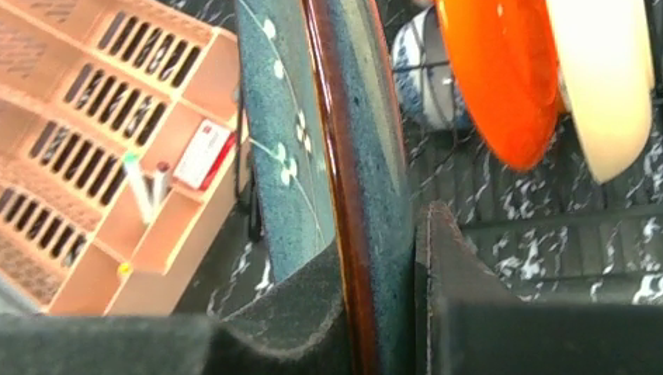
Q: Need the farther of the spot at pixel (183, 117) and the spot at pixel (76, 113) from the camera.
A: The spot at pixel (76, 113).
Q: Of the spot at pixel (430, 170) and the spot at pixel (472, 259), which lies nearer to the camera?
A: The spot at pixel (472, 259).
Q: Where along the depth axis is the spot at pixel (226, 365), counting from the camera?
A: 39 mm.
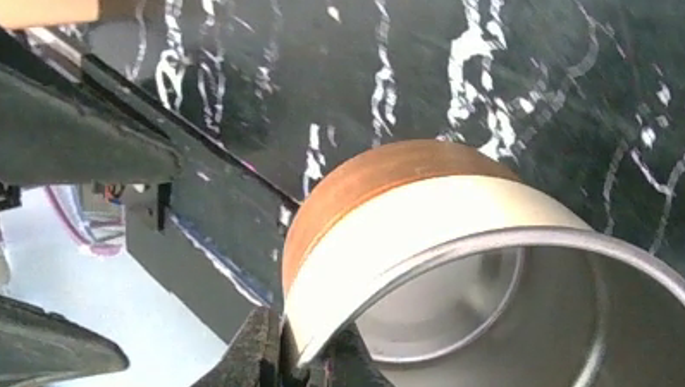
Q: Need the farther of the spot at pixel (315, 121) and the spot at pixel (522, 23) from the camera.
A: The spot at pixel (315, 121).
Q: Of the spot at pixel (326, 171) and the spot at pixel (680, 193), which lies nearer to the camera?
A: The spot at pixel (680, 193).
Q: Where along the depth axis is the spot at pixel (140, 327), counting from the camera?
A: 564 mm.
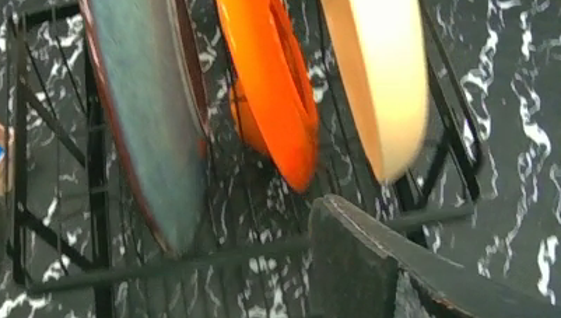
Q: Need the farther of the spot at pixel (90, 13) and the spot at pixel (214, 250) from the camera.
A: The spot at pixel (214, 250).
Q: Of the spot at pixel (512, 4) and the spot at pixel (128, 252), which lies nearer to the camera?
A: The spot at pixel (128, 252).
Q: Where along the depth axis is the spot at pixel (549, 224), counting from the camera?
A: 588 mm.
